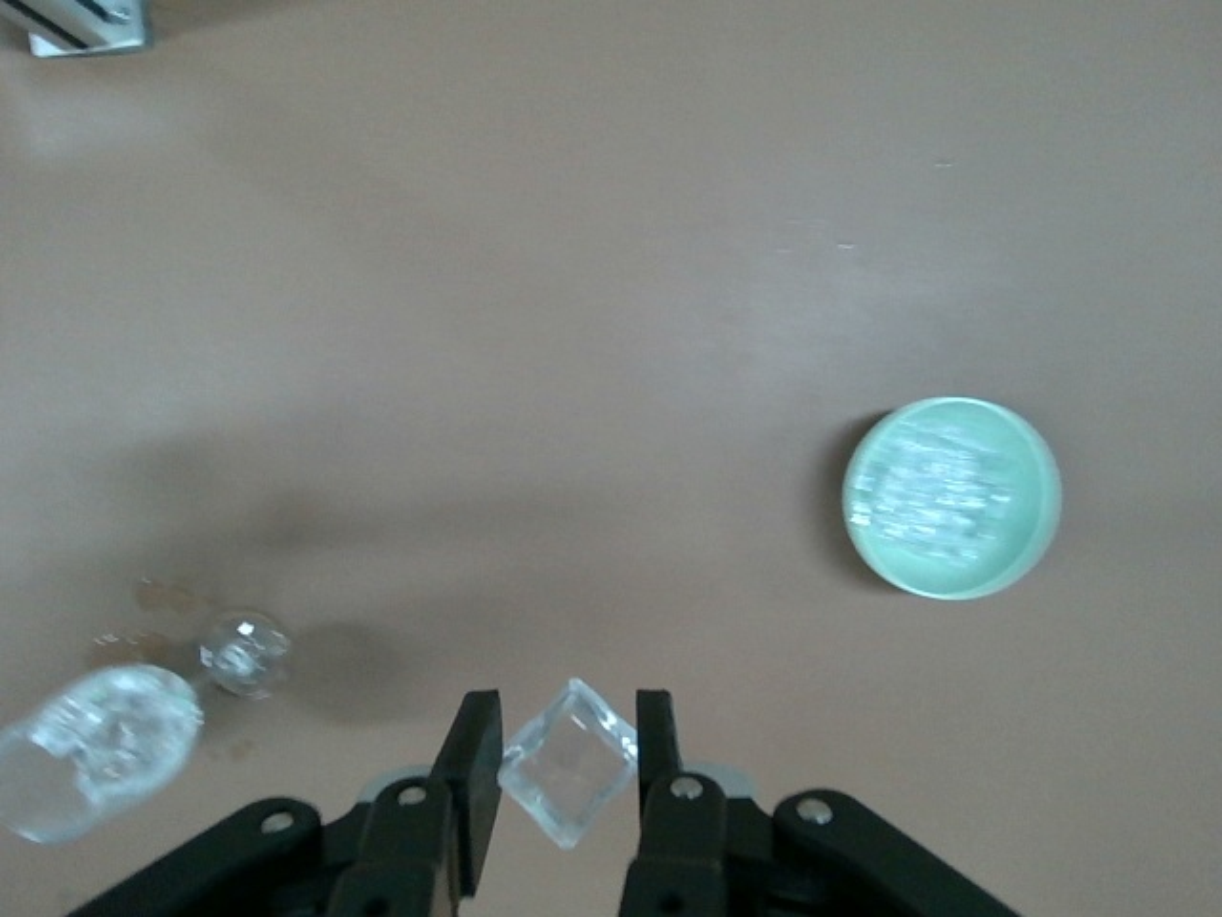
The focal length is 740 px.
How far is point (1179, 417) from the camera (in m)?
0.525
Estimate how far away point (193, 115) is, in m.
0.538
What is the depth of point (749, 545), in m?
0.546
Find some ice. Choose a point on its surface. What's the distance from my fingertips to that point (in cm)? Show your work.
Where the fingertips would meet: at (566, 730), depth ≈ 16.4 cm
Ice: at (569, 759), depth ≈ 18.4 cm
Forward = object depth − fingertip depth = 18.4 − 16.4 = 2.0 cm
Right of the fingertips ≈ -0.1 cm
Down from the fingertips ≈ 1.5 cm
Straight-line distance = √(forward² + right² + down²) = √(2.0² + (-0.1)² + 1.5²) = 2.5 cm
